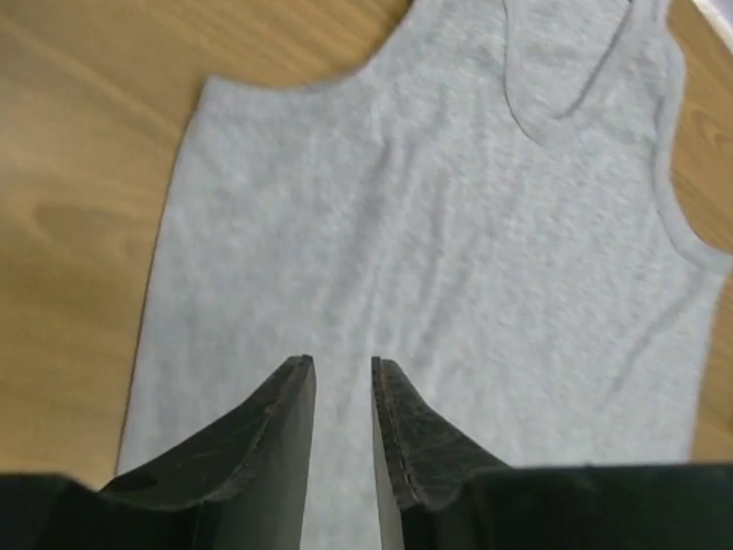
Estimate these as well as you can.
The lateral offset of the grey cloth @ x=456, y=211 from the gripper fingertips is 2 inches right.
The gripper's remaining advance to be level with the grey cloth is 6 inches.
